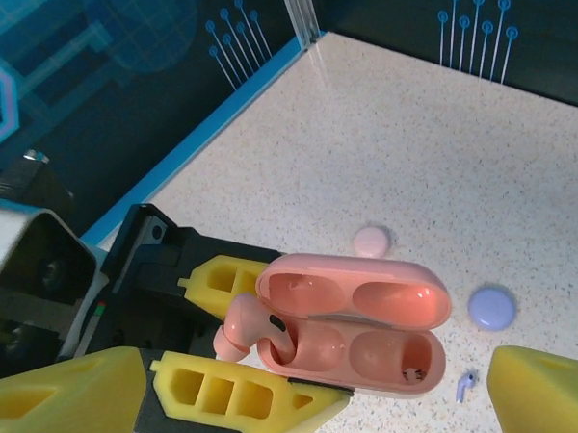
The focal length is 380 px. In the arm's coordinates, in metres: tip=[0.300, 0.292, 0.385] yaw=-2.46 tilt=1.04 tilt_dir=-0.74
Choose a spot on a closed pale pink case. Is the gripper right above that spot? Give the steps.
Closed pale pink case: at (371, 241)
Spot straight below the gripper: (339, 384)
Error right in the image ~ -0.011 m, after correcting for the viewing angle (in raw pixels, the point is right of the landing spot)
Error up in the image ~ 0.228 m
Image right, in the arm's axes = (cos(yaw), sin(yaw)) = (cos(-2.46), sin(-2.46)) = (-0.777, -0.630)
Image up, in the arm's axes = (-sin(yaw), cos(yaw)) = (0.630, -0.777)
Move = error right * image right + error up * image up = -0.011 * (-0.777, -0.630) + 0.228 * (0.630, -0.777) = (0.152, -0.170) m
New position = tip + move = (0.300, 0.292) + (0.152, -0.170) = (0.452, 0.122) m
Length of the move = sqrt(0.152**2 + (-0.170)**2) = 0.228 m
Lined up (within 0.02 m)? 0.228 >= 0.02, so no
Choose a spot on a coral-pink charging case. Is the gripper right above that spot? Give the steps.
Coral-pink charging case: at (385, 361)
Spot straight below the gripper: (339, 384)
Error right in the image ~ 0.015 m
Error up in the image ~ 0.007 m
Image right, in the arm's axes = (cos(yaw), sin(yaw)) = (cos(-2.46), sin(-2.46)) = (-0.777, -0.630)
Image up, in the arm's axes = (-sin(yaw), cos(yaw)) = (0.630, -0.777)
Move = error right * image right + error up * image up = 0.015 * (-0.777, -0.630) + 0.007 * (0.630, -0.777) = (-0.007, -0.015) m
New position = tip + move = (0.300, 0.292) + (-0.007, -0.015) = (0.293, 0.277) m
Length of the move = sqrt((-0.007)**2 + (-0.015)**2) = 0.017 m
Lined up (within 0.02 m)? 0.017 < 0.02, so yes
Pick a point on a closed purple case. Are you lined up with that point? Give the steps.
Closed purple case: at (492, 307)
Spot straight below the gripper: (339, 384)
Error right in the image ~ 0.116 m
Error up in the image ~ 0.125 m
Image right, in the arm's axes = (cos(yaw), sin(yaw)) = (cos(-2.46), sin(-2.46)) = (-0.777, -0.630)
Image up, in the arm's axes = (-sin(yaw), cos(yaw)) = (0.630, -0.777)
Move = error right * image right + error up * image up = 0.116 * (-0.777, -0.630) + 0.125 * (0.630, -0.777) = (-0.011, -0.170) m
New position = tip + move = (0.300, 0.292) + (-0.011, -0.170) = (0.289, 0.122) m
Length of the move = sqrt((-0.011)**2 + (-0.170)**2) = 0.170 m
Lined up (within 0.02 m)? 0.170 >= 0.02, so no
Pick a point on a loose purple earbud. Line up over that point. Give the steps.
Loose purple earbud: at (466, 383)
Spot straight below the gripper: (339, 384)
Error right in the image ~ 0.073 m
Error up in the image ~ 0.049 m
Image right, in the arm's axes = (cos(yaw), sin(yaw)) = (cos(-2.46), sin(-2.46)) = (-0.777, -0.630)
Image up, in the arm's axes = (-sin(yaw), cos(yaw)) = (0.630, -0.777)
Move = error right * image right + error up * image up = 0.073 * (-0.777, -0.630) + 0.049 * (0.630, -0.777) = (-0.026, -0.084) m
New position = tip + move = (0.300, 0.292) + (-0.026, -0.084) = (0.274, 0.208) m
Length of the move = sqrt((-0.026)**2 + (-0.084)**2) = 0.088 m
Lined up before moving (within 0.02 m)? 0.088 >= 0.02, so no
